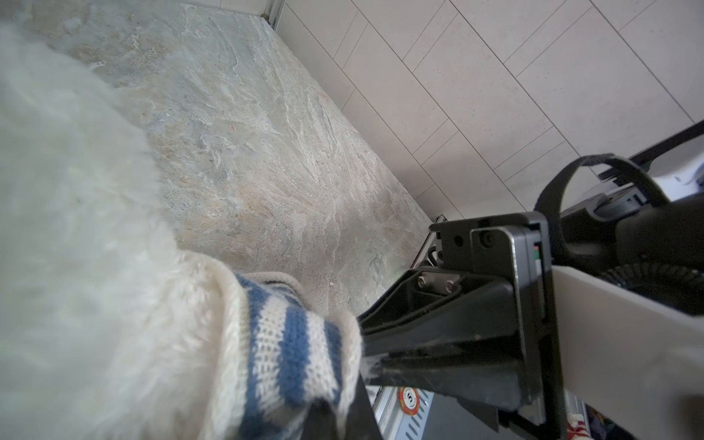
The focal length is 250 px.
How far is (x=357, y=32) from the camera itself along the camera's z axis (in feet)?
2.067

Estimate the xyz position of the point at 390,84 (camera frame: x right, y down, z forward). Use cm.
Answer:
(13.3, -36.6, 64.3)

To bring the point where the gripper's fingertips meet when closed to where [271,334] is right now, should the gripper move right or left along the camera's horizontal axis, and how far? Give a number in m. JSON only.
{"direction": "left", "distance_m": 0.020}

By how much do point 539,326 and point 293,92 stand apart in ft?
2.052

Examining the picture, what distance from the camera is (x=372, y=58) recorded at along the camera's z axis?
2.091ft

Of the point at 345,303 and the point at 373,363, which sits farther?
the point at 345,303

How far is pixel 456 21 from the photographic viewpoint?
52.5 centimetres

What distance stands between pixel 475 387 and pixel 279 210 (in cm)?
35.5

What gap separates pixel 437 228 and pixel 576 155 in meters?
0.588

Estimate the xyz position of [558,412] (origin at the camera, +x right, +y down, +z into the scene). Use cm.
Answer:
(9.9, 7.5, 11.0)

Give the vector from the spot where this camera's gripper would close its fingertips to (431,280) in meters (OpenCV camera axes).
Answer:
(0.053, -0.026, 0.045)

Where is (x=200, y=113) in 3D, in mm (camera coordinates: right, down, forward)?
(-230, -187, 408)

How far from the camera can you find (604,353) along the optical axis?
0.091 meters

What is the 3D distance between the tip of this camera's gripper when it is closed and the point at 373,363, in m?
0.017

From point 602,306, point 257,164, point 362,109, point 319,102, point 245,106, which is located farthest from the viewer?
point 362,109

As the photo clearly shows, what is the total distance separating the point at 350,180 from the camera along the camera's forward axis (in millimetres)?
548

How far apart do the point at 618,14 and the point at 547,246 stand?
1.979 ft

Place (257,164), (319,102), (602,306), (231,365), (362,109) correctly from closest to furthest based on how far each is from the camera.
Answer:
(231,365) → (602,306) → (257,164) → (319,102) → (362,109)

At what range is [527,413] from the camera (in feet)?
0.375

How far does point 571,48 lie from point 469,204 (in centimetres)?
33.5

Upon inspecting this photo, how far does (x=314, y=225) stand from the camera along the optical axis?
0.432m

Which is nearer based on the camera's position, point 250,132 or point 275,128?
point 250,132

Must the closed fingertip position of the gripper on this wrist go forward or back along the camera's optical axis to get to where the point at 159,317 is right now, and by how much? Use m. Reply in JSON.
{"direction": "back", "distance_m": 0.035}

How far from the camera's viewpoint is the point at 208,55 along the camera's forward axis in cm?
48.1

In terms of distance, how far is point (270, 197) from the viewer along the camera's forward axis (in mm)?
407

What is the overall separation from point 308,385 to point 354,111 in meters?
0.756

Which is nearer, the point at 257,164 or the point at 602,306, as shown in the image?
the point at 602,306
